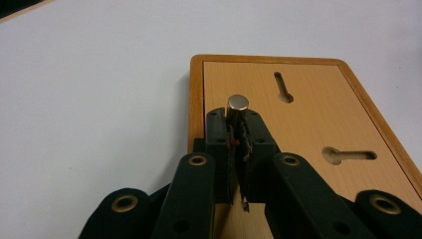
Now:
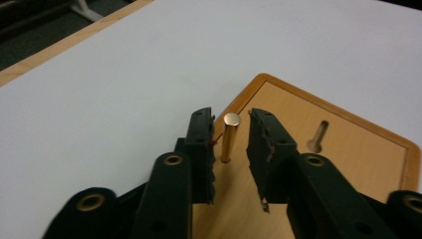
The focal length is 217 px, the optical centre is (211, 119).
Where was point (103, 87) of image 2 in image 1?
[56, 47]
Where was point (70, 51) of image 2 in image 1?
[21, 18]
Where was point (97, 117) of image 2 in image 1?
[49, 71]
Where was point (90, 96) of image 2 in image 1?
[42, 55]
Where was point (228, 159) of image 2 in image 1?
moved
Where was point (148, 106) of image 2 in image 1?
[103, 61]
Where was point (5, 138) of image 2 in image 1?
out of view
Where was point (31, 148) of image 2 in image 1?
out of view
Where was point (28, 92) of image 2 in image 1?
out of view
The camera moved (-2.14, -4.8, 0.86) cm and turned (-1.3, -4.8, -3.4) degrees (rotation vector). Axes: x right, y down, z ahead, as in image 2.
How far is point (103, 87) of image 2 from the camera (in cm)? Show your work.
Match in image 1: (56, 47)
Lens distortion: small
With the camera's turn undone = (56, 47) rotated by (1.3, 4.8, 3.4) degrees = (85, 37)
Shift in y = 37 - 87 = -50 px
Pixels from centre = 37 - 119 = -82 px
Depth = (focal length × move down - pixels from centre × move ahead) / shift = (217 × (-4.8) - (-82) × 0.86) / (-50) = (-1041.6 - (-70.52)) / (-50) = -971.08 / (-50) = 19.4 cm
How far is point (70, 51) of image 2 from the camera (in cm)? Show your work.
Match in image 1: (21, 18)
Lens distortion: small
With the camera's turn undone = (21, 18) rotated by (1.3, 4.8, 3.4) degrees = (55, 9)
Shift in y = 9 - 51 = -42 px
Pixels from centre = 9 - 119 = -110 px
Depth = (focal length × move down - pixels from centre × move ahead) / shift = (217 × (-4.8) - (-110) × 0.86) / (-42) = (-1041.6 - (-94.6)) / (-42) = -947 / (-42) = 22.5 cm
